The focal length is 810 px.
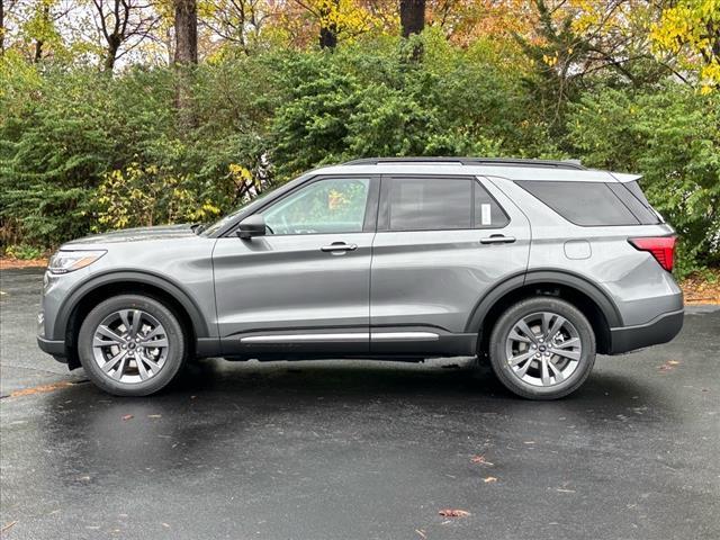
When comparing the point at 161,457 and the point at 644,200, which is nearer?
the point at 161,457

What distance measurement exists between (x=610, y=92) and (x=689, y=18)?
251 cm

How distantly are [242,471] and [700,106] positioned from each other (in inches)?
383

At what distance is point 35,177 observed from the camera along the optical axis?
16234 millimetres

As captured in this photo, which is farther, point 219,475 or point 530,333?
point 530,333

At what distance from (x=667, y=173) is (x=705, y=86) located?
4.64 ft

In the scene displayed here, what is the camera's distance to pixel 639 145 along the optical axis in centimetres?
1233

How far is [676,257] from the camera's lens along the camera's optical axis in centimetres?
1182

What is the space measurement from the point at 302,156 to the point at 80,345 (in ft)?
25.8

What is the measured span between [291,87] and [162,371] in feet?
28.5

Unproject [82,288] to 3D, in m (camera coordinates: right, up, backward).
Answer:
(-2.07, -0.14, -6.05)

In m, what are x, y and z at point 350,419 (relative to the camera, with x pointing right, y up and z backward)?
(-0.07, -1.04, -5.66)

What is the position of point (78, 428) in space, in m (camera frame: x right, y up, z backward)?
(-1.90, -1.07, -5.48)

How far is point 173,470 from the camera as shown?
15.3 ft

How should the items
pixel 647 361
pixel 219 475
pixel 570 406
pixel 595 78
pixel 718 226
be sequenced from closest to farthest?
pixel 219 475 < pixel 570 406 < pixel 647 361 < pixel 718 226 < pixel 595 78

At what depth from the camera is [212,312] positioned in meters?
6.02

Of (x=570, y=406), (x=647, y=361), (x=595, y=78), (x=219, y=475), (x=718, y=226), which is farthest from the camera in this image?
(x=595, y=78)

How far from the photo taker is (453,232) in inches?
239

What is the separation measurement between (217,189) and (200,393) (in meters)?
9.18

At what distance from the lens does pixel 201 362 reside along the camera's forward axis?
24.4 ft

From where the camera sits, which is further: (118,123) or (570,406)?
(118,123)

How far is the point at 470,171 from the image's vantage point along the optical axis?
6219 millimetres

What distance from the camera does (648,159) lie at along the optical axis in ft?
37.5
